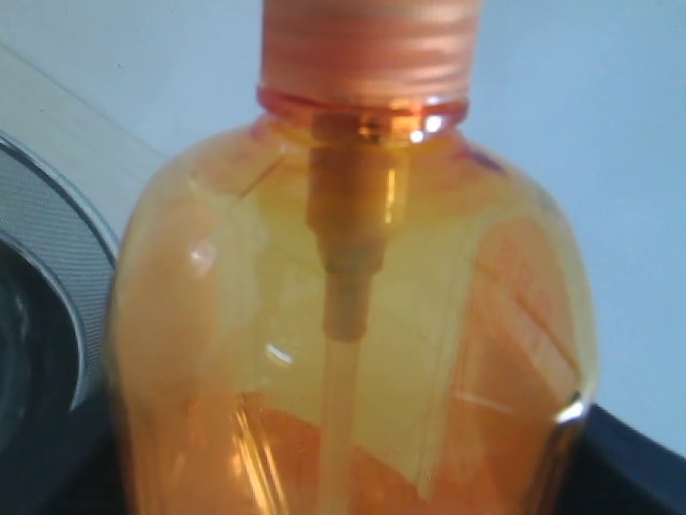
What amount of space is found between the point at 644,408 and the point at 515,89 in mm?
235

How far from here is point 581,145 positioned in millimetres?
346

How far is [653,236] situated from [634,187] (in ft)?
0.12

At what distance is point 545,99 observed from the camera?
0.34 metres

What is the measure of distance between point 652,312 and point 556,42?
0.19 meters

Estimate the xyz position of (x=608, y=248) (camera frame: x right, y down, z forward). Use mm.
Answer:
(180, 10, 359)

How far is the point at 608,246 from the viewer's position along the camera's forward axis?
1.178ft

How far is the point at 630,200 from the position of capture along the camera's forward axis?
0.35 m

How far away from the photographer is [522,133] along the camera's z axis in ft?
1.15

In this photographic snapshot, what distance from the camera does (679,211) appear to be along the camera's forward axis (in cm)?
34.3

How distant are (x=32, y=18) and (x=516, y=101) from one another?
33.5 centimetres

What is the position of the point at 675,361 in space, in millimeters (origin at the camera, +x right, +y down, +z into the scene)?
(224, 85, 358)

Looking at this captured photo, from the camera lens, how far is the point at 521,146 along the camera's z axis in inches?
13.93

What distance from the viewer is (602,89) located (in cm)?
33.3

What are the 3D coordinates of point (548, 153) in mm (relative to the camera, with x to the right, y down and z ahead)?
(136, -53, 351)

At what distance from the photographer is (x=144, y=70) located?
0.36 meters

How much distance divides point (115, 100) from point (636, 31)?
33.6 centimetres
